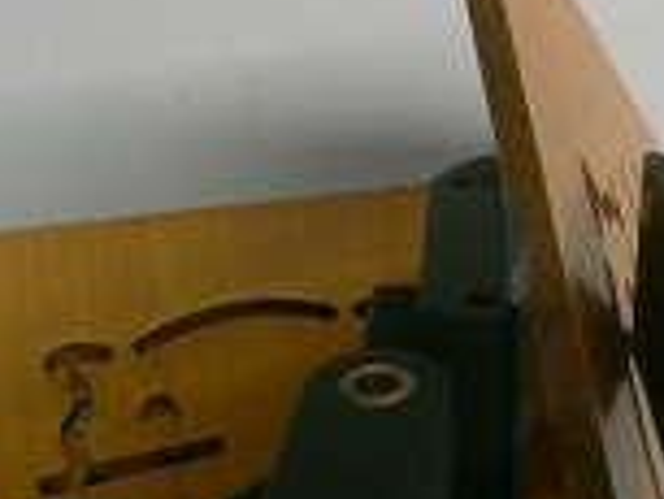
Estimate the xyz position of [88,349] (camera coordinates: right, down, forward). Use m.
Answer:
(-0.039, 0.016, 0.169)

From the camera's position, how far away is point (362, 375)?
74 mm

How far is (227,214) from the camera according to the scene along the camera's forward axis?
0.18 metres

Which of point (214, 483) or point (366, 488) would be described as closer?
point (366, 488)

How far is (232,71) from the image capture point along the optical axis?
0.21 metres

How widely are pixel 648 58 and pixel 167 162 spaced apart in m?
0.13

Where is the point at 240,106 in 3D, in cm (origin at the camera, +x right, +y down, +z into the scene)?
(-1.8, -3.0, 20.3)

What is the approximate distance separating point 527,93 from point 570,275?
0.02 metres

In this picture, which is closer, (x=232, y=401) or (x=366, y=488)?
(x=366, y=488)

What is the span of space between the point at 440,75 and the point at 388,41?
0.01m

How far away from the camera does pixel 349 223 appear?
0.615 ft

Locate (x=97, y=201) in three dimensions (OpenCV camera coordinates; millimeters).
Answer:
(-43, -10, 189)

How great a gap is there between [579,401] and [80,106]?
0.14 m

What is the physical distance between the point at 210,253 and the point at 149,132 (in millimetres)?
33

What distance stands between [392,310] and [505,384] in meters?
0.01

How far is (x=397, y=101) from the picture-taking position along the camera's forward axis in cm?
21.3

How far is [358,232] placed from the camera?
7.37 inches

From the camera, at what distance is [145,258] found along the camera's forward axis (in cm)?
17.6

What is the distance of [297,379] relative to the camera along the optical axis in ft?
0.57

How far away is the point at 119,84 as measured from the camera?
198 mm
